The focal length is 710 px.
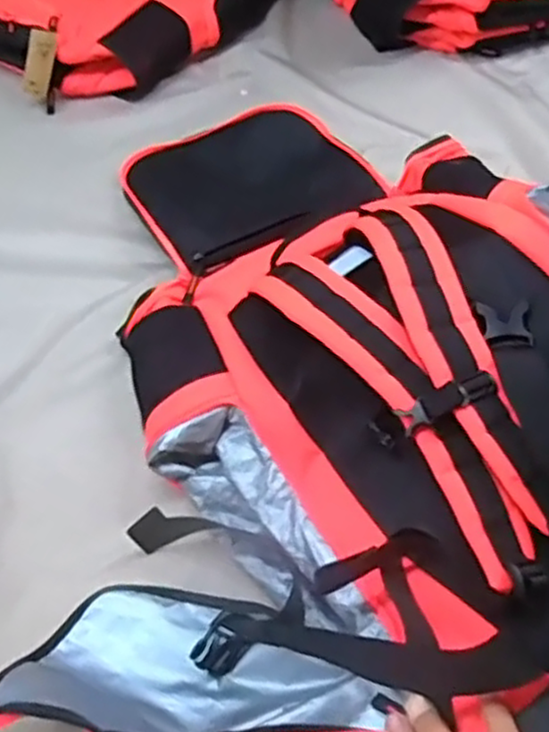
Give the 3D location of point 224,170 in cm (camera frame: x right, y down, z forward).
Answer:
(-6.3, -25.2, 89.9)

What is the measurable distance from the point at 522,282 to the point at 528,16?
1.846 ft

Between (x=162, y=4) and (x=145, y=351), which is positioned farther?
(x=162, y=4)

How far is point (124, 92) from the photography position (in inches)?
39.34

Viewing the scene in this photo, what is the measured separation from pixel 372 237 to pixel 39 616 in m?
0.451

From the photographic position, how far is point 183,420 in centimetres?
67.5

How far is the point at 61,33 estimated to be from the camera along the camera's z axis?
0.963m

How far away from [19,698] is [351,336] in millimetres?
362

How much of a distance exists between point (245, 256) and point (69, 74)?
43.7 cm

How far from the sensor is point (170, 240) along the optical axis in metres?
0.816

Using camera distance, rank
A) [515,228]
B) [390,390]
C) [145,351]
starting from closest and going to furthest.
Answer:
[390,390] → [515,228] → [145,351]

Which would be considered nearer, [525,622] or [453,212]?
[525,622]

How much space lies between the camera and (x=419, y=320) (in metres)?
0.609

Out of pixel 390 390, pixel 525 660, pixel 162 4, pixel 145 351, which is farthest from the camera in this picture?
pixel 162 4

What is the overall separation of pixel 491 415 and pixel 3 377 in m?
0.508

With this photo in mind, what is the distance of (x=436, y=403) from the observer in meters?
0.568

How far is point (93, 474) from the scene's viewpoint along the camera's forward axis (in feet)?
2.318

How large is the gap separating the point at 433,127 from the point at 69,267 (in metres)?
0.510

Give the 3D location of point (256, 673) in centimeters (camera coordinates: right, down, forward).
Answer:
(-1.2, 24.8, 60.9)

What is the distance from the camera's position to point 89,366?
76.7cm

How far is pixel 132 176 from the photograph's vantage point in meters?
0.903

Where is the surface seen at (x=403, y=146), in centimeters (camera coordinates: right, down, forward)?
(17.3, -29.4, 91.2)

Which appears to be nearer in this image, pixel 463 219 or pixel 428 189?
pixel 463 219
